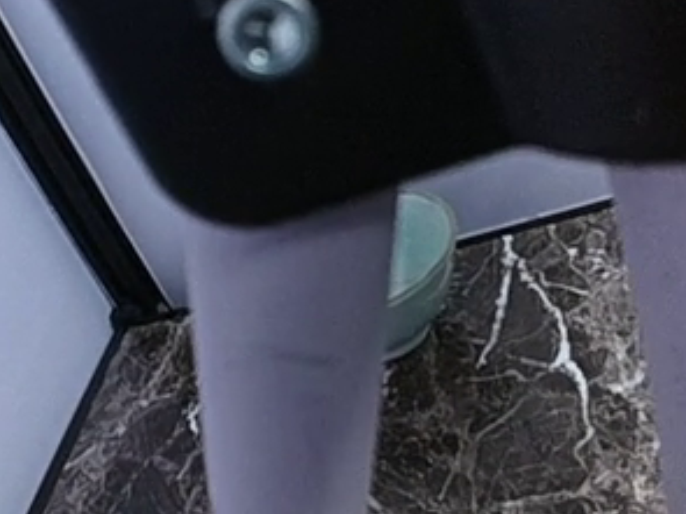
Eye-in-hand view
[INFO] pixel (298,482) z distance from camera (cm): 6.2
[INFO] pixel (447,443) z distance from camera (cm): 39.3
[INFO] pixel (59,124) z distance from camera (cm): 58.8
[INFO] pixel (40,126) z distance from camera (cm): 57.3
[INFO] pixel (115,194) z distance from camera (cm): 62.6
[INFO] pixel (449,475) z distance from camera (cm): 37.5
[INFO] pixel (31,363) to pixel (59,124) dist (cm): 18.8
